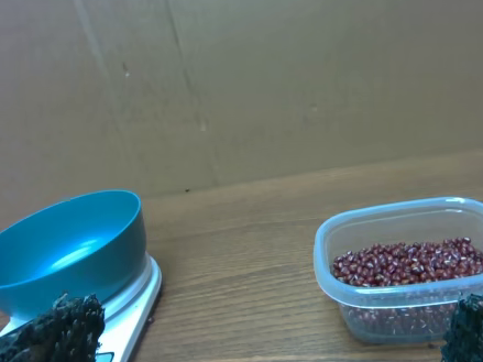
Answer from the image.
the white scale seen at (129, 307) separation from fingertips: 31.3 centimeters
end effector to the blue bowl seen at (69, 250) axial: 28.4 centimeters
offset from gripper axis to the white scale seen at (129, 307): left by 15.1 centimeters, then down by 18.7 centimeters
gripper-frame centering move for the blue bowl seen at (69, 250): left by 25.4 centimeters, then down by 17.7 centimeters
